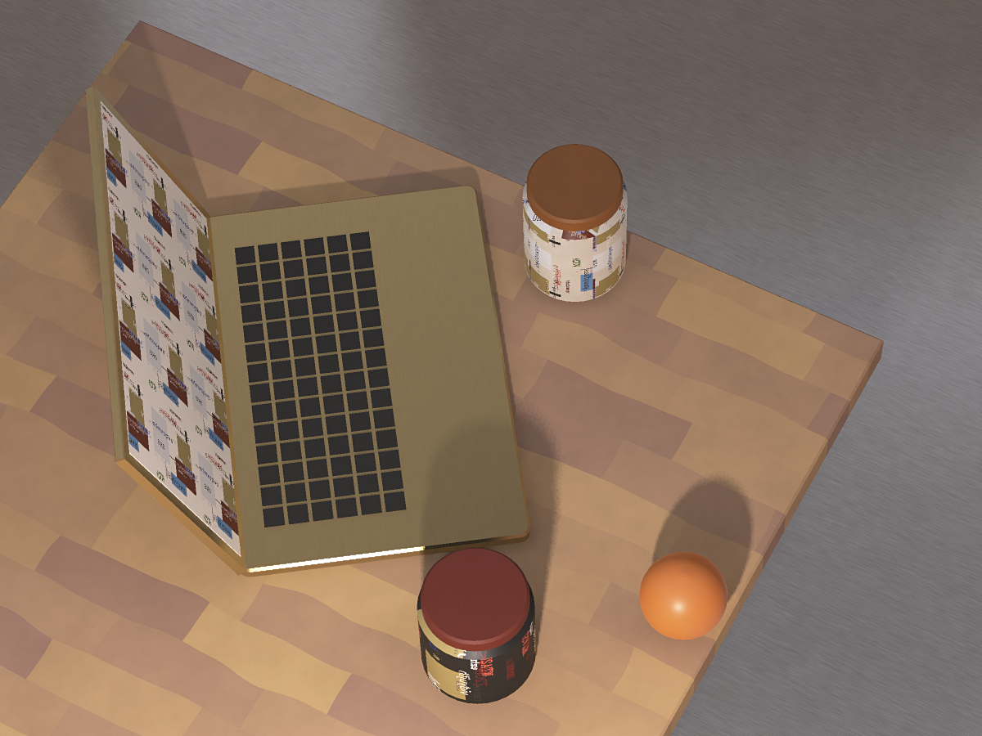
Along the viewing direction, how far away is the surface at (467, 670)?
2.30 metres.
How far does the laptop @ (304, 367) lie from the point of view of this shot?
2.50 metres.
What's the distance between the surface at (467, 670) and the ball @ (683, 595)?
0.17 metres.
